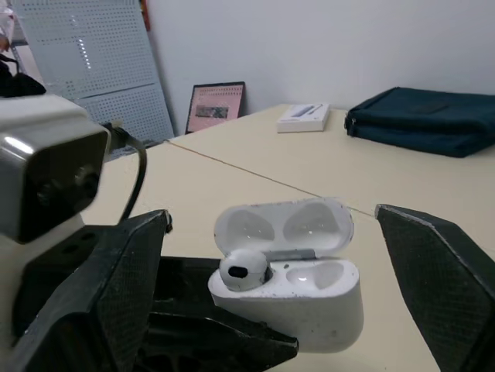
the earbud case camera distance (inches) = 3.7
the lid maximum length (inches) = 2.1
the lid range from camera (inches) = 4.5
the lid width (real) (inches) = 0.8
